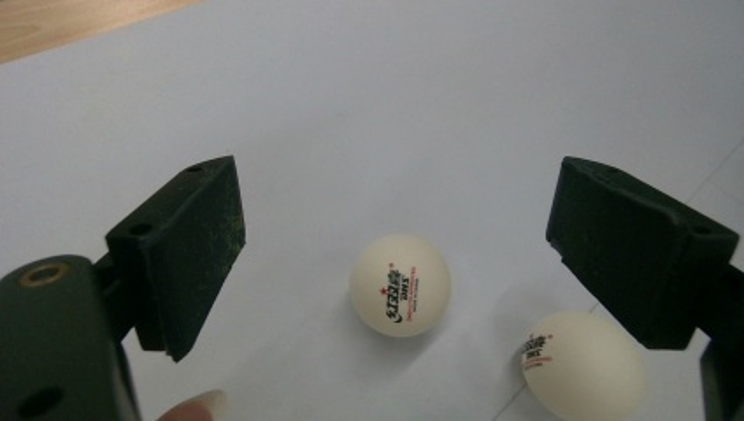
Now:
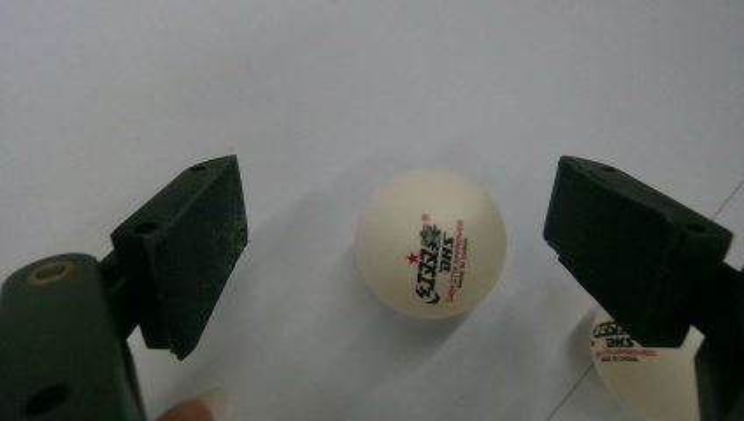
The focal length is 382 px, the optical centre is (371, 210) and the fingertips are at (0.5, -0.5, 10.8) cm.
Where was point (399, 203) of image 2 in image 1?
[377, 254]
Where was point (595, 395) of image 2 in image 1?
[531, 404]
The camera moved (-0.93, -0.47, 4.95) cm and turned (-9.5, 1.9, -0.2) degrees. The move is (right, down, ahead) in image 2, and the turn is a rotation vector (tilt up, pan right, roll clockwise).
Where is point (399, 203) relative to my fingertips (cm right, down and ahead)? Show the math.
Same point in image 1: (377, 254)
Lens distortion: small
With the camera's turn undone = (377, 254) rotated by (9.5, -1.9, 0.2) degrees = (364, 190)
Disparity in x = 364 − 399 = -35 px
Pixels from centre = 364 − 371 = -7 px
Depth = (focal length × move right − pixels from centre × move ahead) ÷ disparity = (382 × (-0.93) − (-7) × 4.95) ÷ (-35) = (-355.26 − (-34.65)) ÷ (-35) = -320.61 ÷ (-35) = 9.2 cm
Right of the camera = (x − centre x) × depth ÷ focal length = (399 − 371) × 9.2 ÷ 382 = 0.7 cm
Down from the camera = (y − centre y) × depth ÷ focal length = (203 − 210) × 9.2 ÷ 382 = -0.2 cm
From the fingertips = (right, down, depth) − fingertips = (0.7, -0.2, 9.2) − (0.5, -0.5, 10.8) = (0.2, 0.3, -1.6) cm
Between the fingers? yes
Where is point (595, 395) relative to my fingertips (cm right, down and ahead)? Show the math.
Same point in image 1: (531, 404)
Lens distortion: small
With the camera's turn undone = (531, 404) rotated by (9.5, -1.9, 0.2) degrees = (506, 329)
Disparity in x = 506 − 595 = -89 px
Pixels from centre = 506 − 371 = 135 px
Depth = (focal length × move right − pixels from centre × move ahead) ÷ disparity = (382 × (-0.93) − 135 × 4.95) ÷ (-89) = (-355.26 − 668.25) ÷ (-89) = -1023.51 ÷ (-89) = 11.5 cm
Right of the camera = (x − centre x) × depth ÷ focal length = (595 − 371) × 11.5 ÷ 382 = 6.7 cm
Down from the camera = (y − centre y) × depth ÷ focal length = (395 − 210) × 11.5 ÷ 382 = 5.6 cm
From the fingertips = (right, down, depth) − fingertips = (6.7, 5.6, 11.5) − (0.5, -0.5, 10.8) = (6.2, 6.1, 0.7) cm
Between the fingers? no
